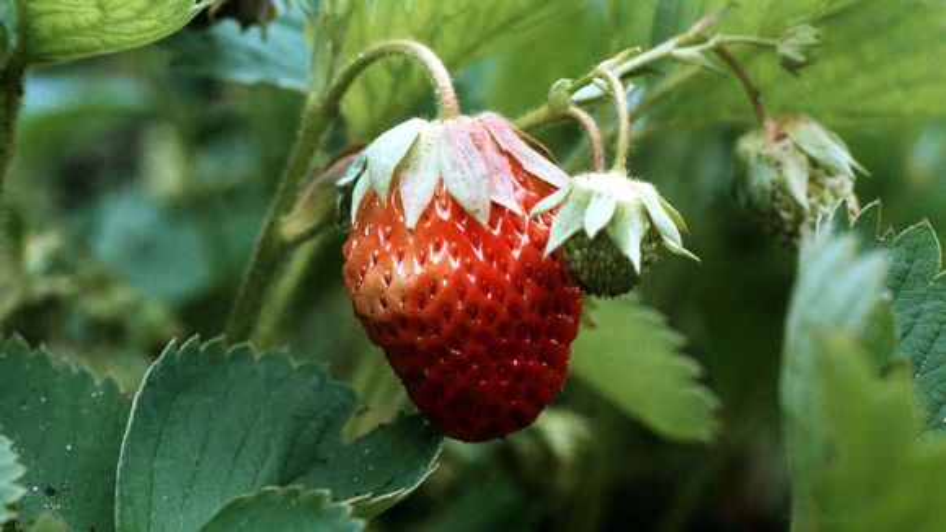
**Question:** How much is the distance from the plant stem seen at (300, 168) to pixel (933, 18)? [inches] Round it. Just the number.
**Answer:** 3

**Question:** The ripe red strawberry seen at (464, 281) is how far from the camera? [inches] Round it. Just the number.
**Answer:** 9

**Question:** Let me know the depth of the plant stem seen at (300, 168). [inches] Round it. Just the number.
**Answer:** 10

